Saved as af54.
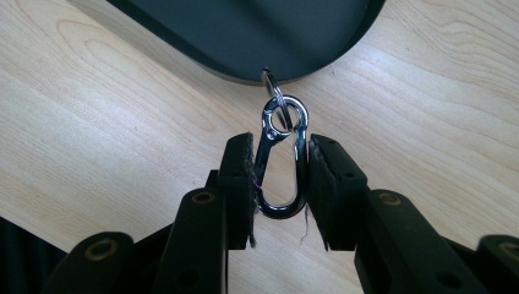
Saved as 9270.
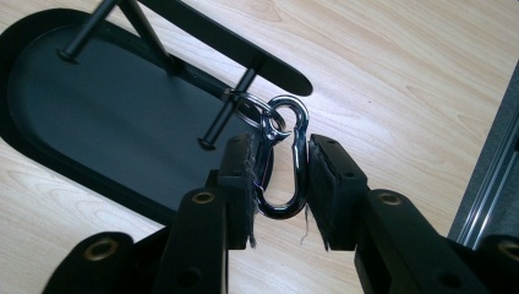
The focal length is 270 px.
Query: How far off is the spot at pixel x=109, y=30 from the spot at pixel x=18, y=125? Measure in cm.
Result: 13.8 cm
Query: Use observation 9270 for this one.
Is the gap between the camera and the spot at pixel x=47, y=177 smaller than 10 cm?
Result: nope
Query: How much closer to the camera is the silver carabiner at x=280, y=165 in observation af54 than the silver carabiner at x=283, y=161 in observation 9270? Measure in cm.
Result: 10.9 cm
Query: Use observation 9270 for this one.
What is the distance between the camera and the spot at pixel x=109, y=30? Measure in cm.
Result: 28.5 cm
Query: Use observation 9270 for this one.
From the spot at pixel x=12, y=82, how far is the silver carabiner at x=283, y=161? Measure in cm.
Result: 29.8 cm
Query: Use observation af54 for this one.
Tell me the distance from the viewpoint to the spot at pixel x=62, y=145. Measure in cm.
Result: 18.5 cm
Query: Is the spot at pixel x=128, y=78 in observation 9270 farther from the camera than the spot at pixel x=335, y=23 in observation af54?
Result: yep
